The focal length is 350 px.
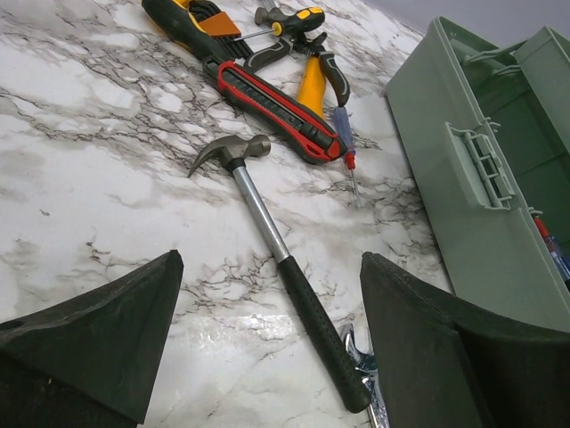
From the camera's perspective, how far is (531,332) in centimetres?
6.8

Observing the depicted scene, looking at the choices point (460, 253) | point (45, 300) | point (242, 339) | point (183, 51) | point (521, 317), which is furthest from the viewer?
point (460, 253)

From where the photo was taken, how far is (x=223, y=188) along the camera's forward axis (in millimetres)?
297

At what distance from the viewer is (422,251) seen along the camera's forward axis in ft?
1.28

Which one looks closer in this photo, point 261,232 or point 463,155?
point 261,232

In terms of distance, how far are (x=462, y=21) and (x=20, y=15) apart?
720mm

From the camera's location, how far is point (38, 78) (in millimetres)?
257

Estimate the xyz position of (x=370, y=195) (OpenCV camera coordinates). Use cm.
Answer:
(9.3, -2.5, 38.8)

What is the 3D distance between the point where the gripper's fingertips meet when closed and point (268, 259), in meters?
0.14

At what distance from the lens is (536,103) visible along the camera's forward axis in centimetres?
48.5

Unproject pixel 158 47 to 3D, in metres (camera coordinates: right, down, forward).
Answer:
(-0.122, -0.161, 0.327)

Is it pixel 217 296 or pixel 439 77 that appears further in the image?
pixel 439 77

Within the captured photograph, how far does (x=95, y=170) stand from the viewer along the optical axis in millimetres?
249

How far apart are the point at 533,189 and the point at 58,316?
1.894 feet

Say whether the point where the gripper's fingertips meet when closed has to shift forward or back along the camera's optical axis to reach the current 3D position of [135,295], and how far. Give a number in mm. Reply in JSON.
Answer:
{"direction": "back", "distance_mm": 46}

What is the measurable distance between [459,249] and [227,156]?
26.5 cm

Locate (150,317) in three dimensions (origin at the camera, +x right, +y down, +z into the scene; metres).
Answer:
(-0.045, 0.033, 0.115)

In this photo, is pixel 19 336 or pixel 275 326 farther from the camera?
pixel 275 326

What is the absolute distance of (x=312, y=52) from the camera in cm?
42.1

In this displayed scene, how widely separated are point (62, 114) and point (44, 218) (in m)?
0.08

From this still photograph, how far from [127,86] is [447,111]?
328 mm

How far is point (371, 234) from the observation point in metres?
0.36

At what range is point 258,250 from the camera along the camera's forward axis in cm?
28.8

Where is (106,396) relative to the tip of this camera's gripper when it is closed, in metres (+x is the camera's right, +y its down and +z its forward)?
(-0.039, 0.026, -0.063)

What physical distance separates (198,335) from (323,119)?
0.26 metres

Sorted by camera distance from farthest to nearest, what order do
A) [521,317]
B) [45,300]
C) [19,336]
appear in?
[521,317] > [45,300] > [19,336]

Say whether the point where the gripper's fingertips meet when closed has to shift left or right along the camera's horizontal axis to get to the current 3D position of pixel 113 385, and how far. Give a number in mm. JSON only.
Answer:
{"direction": "left", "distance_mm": 39}
